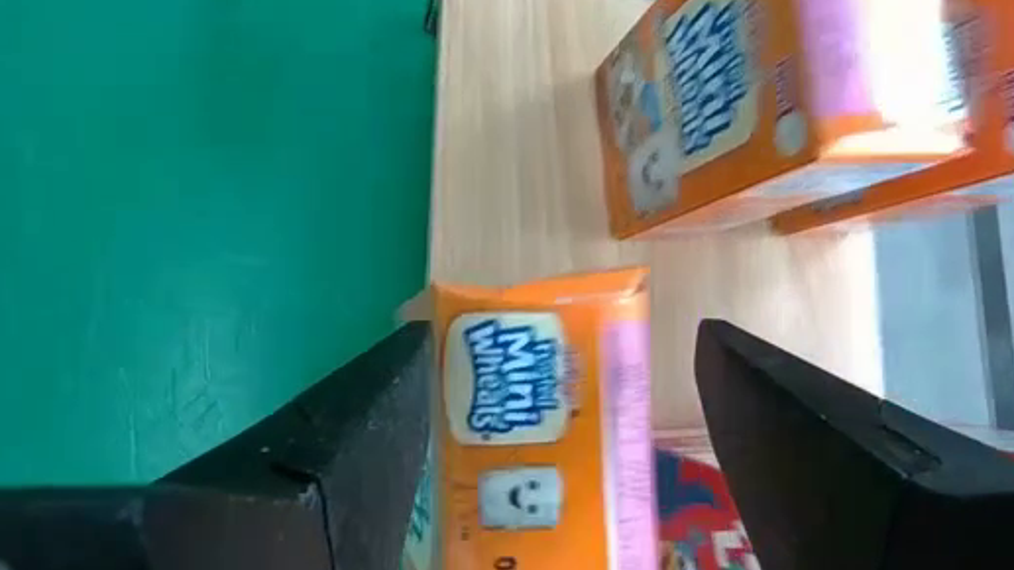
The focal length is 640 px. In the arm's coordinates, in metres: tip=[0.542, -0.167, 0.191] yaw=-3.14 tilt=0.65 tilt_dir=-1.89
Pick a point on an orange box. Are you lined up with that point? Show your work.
Orange box: at (541, 427)
Spot straight below the gripper: (580, 358)
Error right in the image ≈ -0.007 m
Error up in the image ≈ -0.011 m
Image right, in the arm's axes = (cos(yaw), sin(yaw)) = (cos(-3.14), sin(-3.14)) = (-1.000, -0.002)
Image up, in the arm's axes = (-sin(yaw), cos(yaw)) = (0.002, -1.000)
Move = error right * image right + error up * image up = -0.007 * (-1.000, -0.002) + (-0.011) * (0.002, -1.000) = (0.007, 0.011) m
New position = tip + move = (0.542, -0.167) + (0.007, 0.011) = (0.549, -0.156) m
Distance to move = sqrt(0.007^2 + 0.011^2) = 0.013 m
Lined up (within 0.02 m)? 0.013 < 0.02, so yes
